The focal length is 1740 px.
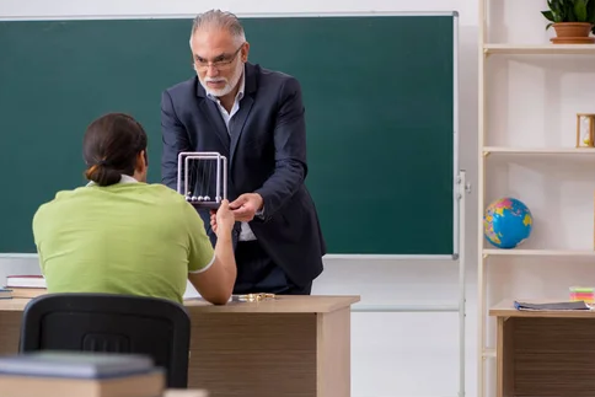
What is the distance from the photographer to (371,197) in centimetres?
771

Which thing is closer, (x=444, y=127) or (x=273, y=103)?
(x=273, y=103)

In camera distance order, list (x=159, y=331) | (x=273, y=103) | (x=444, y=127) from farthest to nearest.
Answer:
(x=444, y=127), (x=273, y=103), (x=159, y=331)

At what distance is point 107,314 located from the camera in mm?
3645

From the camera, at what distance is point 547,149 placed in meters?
7.40

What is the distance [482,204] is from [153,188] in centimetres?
374

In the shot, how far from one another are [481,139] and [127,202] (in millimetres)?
3783

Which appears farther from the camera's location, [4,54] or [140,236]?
[4,54]

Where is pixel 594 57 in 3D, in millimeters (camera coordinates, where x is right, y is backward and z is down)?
(1334, -7789, -635)

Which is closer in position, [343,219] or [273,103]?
[273,103]

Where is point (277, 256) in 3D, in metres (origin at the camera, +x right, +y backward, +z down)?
(-0.06, -5.14, 0.17)

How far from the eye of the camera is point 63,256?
12.9ft

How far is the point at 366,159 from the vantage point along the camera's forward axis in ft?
25.3

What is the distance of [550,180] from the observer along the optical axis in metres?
7.84

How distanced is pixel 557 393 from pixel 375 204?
1.65 metres

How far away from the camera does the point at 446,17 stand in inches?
299

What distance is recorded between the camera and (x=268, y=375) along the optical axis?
4965 millimetres

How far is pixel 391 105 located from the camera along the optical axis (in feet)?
25.2

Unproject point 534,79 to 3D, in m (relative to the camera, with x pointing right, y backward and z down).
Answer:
(1.07, -7.84, -0.54)

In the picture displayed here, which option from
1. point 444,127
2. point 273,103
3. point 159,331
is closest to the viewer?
point 159,331

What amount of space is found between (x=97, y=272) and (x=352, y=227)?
3883 millimetres

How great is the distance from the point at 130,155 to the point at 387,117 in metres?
3.73

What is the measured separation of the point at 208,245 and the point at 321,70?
3626 mm
